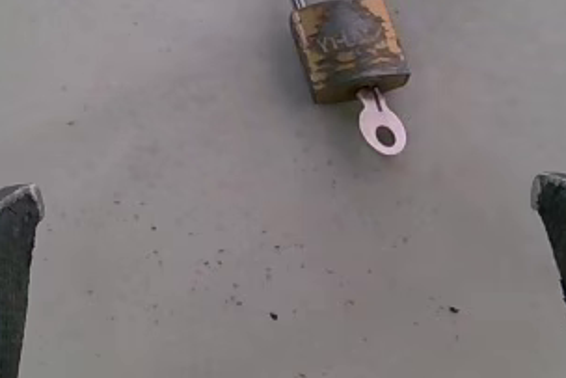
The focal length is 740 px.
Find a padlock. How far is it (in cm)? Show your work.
Position in the image: (347, 40)
Opposite edges: (304, 66), (397, 37)
Size in the image = √((397 − 304)² + (66 − 37)²) = 97 px
Actual size ≈ 2.4 cm
Distance = focal length × actual size ÷ size in the image = 740 × 2.4 ÷ 97 = 18.3 cm
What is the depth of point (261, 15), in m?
0.20
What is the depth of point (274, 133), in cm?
18.1
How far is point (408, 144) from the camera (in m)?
0.18
